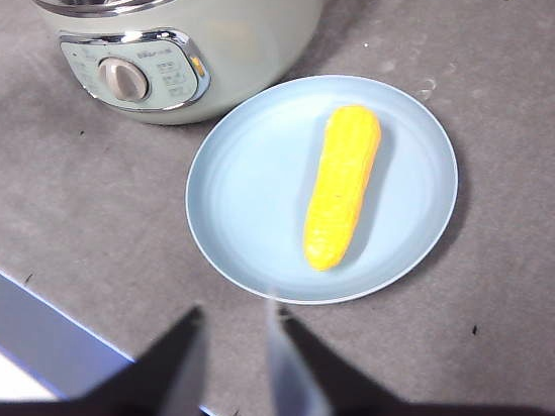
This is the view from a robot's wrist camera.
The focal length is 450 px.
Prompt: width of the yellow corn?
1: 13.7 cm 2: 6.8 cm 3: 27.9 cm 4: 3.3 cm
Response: 4

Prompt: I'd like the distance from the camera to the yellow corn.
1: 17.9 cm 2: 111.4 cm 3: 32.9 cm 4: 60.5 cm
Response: 3

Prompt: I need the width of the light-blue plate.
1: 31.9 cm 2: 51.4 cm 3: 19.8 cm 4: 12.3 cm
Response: 3

